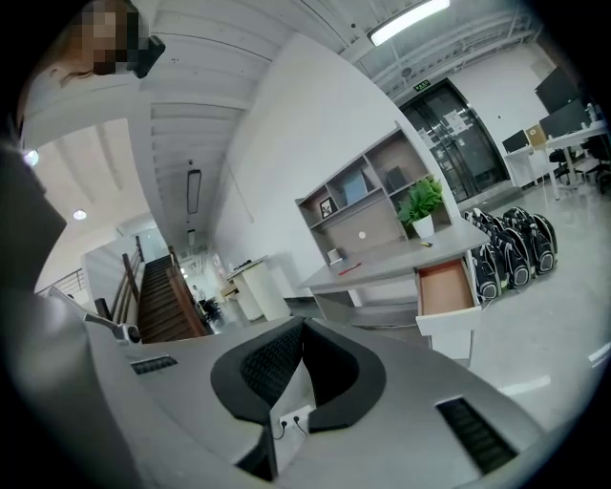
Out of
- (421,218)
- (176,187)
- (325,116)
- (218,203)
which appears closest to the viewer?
(421,218)

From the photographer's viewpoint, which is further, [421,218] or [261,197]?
[261,197]

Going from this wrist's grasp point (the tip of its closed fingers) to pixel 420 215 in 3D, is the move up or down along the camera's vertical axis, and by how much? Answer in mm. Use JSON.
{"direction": "up", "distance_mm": 188}

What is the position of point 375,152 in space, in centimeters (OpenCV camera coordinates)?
(41.6, -54.0, 71.8)

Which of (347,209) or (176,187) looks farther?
(176,187)

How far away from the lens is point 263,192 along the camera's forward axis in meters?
1.59

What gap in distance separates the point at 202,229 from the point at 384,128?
15.943ft

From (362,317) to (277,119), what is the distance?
6.158 ft

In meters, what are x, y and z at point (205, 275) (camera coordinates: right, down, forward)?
(-2.958, 0.949, 3.748)

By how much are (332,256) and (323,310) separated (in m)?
0.42

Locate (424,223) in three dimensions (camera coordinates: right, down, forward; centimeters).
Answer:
(56.4, -9.3, 56.5)

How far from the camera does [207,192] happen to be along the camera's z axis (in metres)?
2.60

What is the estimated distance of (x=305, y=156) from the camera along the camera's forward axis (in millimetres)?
1089

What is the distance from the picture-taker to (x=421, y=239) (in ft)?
1.98

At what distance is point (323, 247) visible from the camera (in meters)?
1.16

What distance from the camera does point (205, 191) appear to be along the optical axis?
2.56 meters

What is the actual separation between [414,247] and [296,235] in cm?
108.4

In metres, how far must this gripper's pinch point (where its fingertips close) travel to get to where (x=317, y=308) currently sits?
1.58

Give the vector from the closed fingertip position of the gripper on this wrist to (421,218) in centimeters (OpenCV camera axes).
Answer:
(56.0, -17.4, 46.4)

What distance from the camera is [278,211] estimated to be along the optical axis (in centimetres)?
153.3

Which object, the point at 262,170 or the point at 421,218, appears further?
the point at 262,170

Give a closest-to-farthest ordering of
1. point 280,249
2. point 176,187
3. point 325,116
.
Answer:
1. point 325,116
2. point 280,249
3. point 176,187

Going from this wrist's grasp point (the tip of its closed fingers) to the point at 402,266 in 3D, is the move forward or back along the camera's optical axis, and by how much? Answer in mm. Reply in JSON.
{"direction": "forward", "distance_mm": 367}

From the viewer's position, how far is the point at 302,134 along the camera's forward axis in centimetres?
103.2

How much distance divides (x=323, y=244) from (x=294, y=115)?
3.787 ft

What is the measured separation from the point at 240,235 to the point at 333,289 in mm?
2106

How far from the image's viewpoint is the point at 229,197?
2.26m
